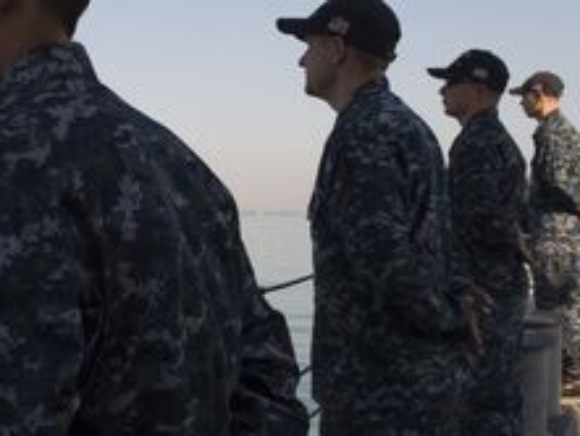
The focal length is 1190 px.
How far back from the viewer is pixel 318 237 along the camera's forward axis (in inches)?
135

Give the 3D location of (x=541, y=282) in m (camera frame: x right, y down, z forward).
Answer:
(1.55, 0.41, 7.74)

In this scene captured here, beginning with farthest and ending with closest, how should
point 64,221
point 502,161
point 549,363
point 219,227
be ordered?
point 549,363 → point 502,161 → point 219,227 → point 64,221

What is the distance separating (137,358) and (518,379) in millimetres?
4329

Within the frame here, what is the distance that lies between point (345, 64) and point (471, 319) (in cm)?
82

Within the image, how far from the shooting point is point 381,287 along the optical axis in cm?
327

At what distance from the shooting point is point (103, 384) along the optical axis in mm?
1483

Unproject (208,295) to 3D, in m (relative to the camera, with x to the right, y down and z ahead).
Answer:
(-0.11, 0.10, 1.60)

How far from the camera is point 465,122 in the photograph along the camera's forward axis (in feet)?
17.1

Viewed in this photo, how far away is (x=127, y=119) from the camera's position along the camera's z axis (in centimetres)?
153

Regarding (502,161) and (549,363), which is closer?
(502,161)

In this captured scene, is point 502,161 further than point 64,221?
Yes

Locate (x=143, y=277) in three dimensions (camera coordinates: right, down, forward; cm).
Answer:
(-18, 7, 146)

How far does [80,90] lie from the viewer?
1517mm

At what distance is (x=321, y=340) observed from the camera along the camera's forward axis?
138 inches

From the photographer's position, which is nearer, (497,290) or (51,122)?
(51,122)

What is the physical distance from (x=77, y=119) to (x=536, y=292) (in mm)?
6671

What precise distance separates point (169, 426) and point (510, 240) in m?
3.69

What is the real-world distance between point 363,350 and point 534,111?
455 centimetres

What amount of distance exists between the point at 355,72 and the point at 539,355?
3032 millimetres

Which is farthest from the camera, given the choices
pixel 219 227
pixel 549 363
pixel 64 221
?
pixel 549 363

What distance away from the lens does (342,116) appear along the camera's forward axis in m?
3.42

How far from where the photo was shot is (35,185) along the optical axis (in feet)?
4.46
